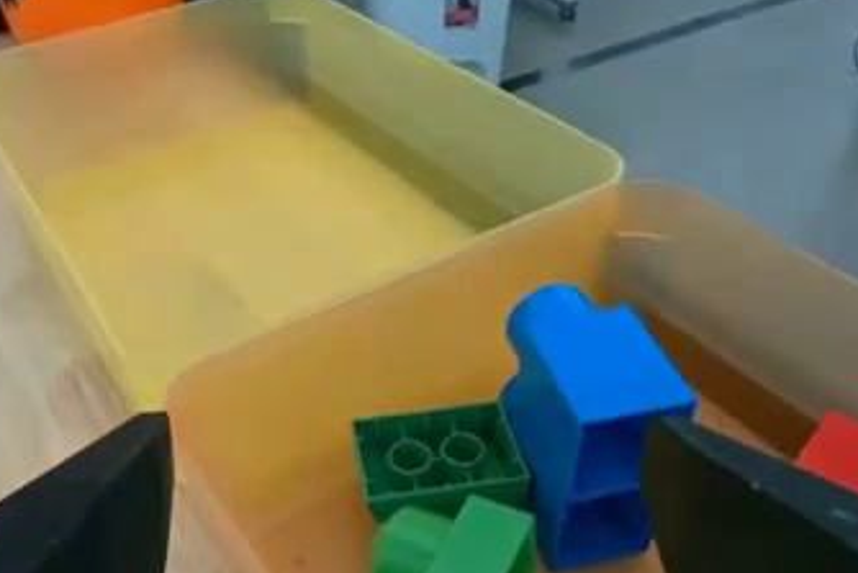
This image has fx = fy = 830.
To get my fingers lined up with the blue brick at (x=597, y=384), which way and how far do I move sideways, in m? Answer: right 0.057 m
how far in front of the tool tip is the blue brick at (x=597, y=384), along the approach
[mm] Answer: 97 mm
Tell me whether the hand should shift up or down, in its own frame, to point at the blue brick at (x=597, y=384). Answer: down
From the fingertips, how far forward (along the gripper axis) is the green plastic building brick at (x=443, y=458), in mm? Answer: 121 mm
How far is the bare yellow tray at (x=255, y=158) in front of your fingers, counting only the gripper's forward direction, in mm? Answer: 337 mm
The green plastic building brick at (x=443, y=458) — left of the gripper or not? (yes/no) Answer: no
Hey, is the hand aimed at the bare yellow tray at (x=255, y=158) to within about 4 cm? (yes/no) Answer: no
